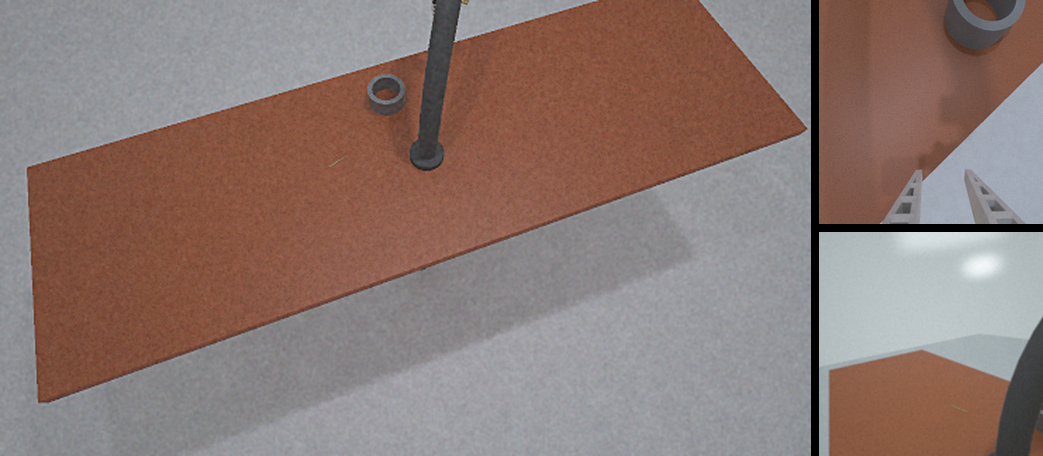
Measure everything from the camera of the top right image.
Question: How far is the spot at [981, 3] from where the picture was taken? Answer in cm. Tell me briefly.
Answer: Close to 23.2 cm.

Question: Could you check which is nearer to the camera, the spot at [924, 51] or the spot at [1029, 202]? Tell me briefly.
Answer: The spot at [924, 51] is in front.

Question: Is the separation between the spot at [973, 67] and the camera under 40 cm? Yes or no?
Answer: Yes

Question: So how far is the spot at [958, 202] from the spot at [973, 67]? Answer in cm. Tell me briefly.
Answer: ~112.7 cm

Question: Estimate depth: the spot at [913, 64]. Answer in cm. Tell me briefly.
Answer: The depth is 21.7 cm.

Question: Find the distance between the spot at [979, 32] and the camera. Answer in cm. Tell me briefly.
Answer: The depth is 18.5 cm.

